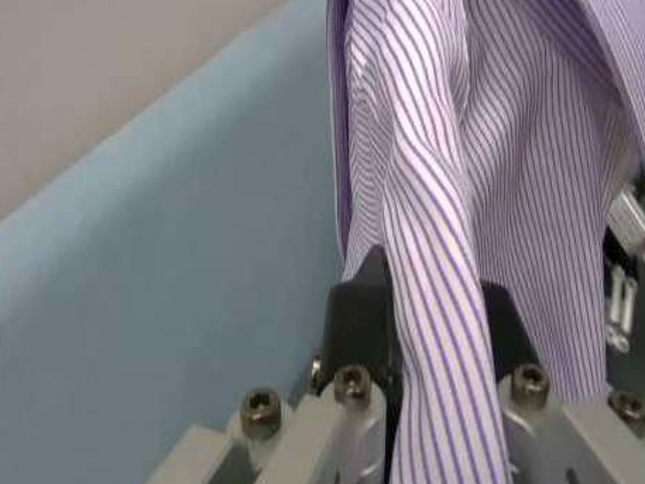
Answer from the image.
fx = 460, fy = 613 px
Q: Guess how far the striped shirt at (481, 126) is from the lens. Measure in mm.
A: 174 mm.
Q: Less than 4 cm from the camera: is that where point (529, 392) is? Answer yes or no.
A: no
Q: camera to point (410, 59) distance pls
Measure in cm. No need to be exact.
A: About 14 cm.
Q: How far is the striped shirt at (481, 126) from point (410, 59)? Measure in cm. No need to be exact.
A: 5 cm or so.
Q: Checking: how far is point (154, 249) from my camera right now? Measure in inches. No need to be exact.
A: Roughly 23 in from the viewpoint.
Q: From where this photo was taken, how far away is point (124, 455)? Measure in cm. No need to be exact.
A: It's about 57 cm away.
